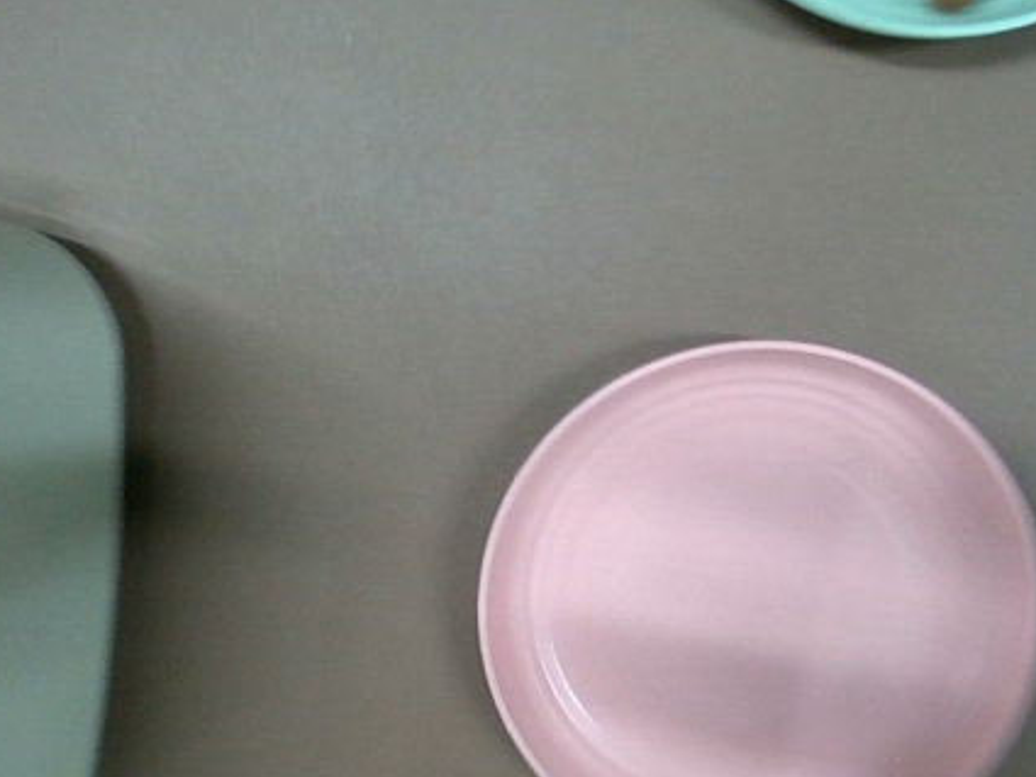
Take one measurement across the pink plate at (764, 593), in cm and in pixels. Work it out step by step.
True size: about 20.5 cm
Edges: (495, 701), (1029, 514)
Size in pixels = sqrt((1029 - 495)^2 + (701 - 514)^2) = 566 px
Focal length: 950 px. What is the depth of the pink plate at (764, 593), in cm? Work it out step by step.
Distance from the camera = focal length * true size / size in pixels = 950 * 20.5 / 566 = 34.4 cm
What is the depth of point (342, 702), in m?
0.38
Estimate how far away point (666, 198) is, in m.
0.34
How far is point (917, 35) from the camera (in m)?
0.30
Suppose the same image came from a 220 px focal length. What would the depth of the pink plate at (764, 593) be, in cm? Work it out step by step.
Distance from the camera = focal length * true size / size in pixels = 220 * 20.5 / 566 = 8.0 cm
